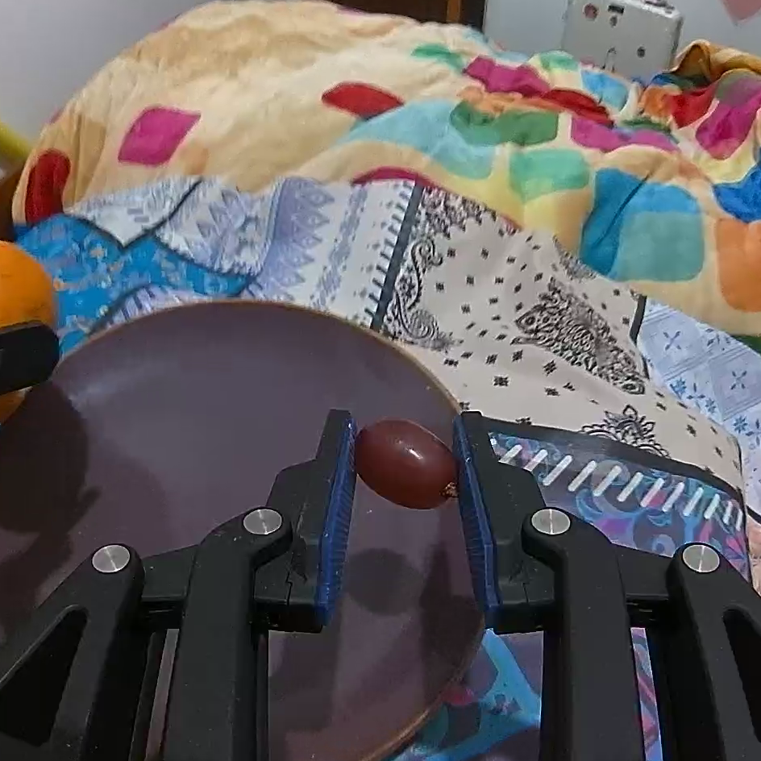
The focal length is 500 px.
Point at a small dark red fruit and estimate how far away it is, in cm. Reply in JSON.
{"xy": [402, 463], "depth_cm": 10.9}
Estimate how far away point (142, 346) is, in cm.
19.7
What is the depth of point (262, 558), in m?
0.068
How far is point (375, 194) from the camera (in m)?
0.355
